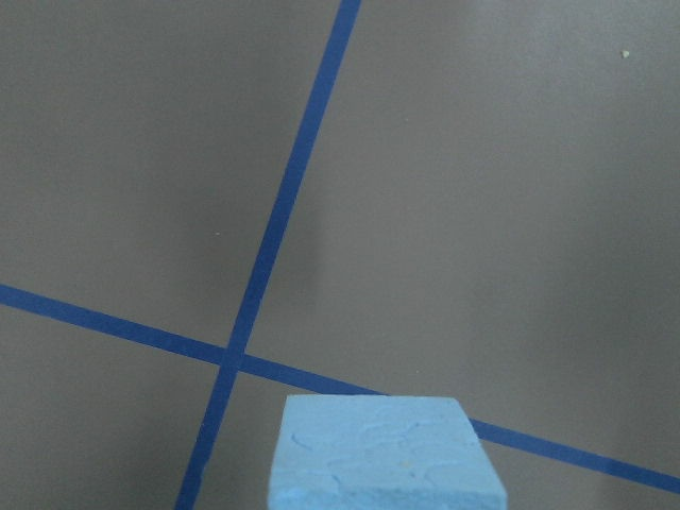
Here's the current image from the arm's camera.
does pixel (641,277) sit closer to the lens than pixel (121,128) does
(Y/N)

N

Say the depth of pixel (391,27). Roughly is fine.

26 cm

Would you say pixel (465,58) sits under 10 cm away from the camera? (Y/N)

N

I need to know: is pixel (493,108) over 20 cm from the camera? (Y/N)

Y

